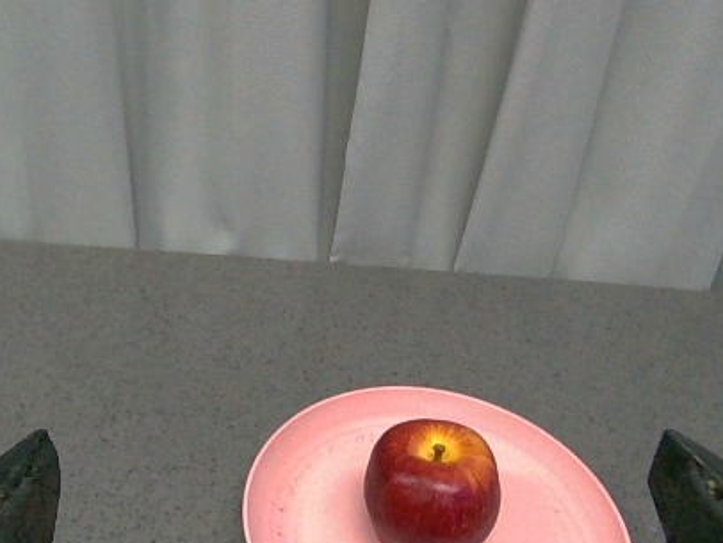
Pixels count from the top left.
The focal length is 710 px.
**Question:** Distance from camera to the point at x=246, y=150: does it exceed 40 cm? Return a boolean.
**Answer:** True

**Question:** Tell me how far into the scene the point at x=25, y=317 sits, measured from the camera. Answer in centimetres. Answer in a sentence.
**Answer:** The distance from the camera to the point at x=25, y=317 is 59.3 cm.

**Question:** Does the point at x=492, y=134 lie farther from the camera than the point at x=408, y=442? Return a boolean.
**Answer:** True

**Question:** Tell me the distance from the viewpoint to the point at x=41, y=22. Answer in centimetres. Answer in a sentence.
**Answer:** Seen from the camera, the point at x=41, y=22 lies at a depth of 60.7 cm.

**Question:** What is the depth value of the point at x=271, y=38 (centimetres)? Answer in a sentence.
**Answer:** The z-distance from the camera to the point at x=271, y=38 is 62.2 cm.

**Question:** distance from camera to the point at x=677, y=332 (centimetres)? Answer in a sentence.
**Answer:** The point at x=677, y=332 has a depth from the camera of 69.4 cm.

